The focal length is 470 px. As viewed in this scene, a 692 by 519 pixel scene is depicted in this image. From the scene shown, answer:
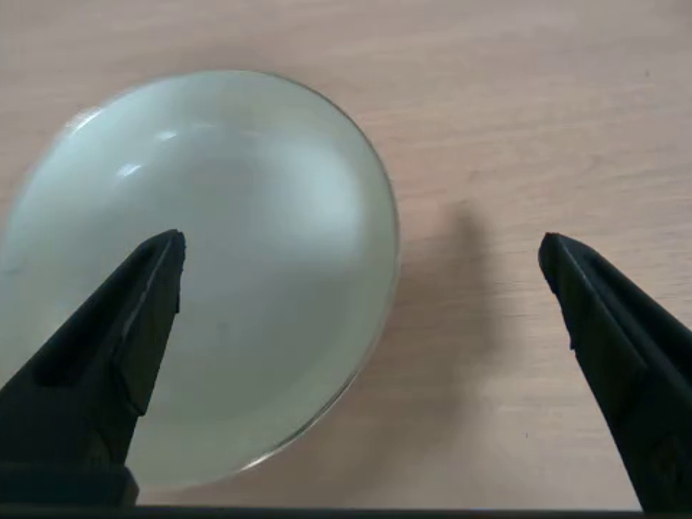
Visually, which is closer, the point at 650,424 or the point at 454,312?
the point at 650,424

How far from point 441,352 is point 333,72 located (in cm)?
14.4

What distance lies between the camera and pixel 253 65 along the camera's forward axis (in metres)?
0.24

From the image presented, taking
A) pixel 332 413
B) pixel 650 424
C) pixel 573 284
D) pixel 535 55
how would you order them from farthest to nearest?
pixel 535 55
pixel 332 413
pixel 573 284
pixel 650 424

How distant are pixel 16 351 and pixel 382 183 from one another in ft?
0.52

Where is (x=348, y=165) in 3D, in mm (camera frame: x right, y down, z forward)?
(1, -37, 184)

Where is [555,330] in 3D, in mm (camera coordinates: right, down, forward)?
(74, 25, 169)

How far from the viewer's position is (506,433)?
158mm

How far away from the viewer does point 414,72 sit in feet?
0.73

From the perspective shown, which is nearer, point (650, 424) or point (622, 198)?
point (650, 424)

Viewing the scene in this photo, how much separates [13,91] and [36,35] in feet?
0.14

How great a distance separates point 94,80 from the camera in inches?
9.84

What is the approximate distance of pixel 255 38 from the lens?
0.25m

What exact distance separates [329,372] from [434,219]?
74 mm

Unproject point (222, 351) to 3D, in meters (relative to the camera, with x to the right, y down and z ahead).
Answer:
(-0.048, 0.035, 0.180)

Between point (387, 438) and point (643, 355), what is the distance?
0.10 metres

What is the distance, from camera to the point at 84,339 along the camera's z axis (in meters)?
0.08

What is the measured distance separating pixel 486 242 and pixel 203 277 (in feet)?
0.37

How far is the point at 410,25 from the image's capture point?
0.24 metres

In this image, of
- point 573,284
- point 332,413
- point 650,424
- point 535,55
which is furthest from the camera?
point 535,55

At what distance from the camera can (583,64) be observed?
21.5 centimetres

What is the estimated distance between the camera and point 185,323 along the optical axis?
18.6 cm

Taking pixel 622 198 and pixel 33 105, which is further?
pixel 33 105
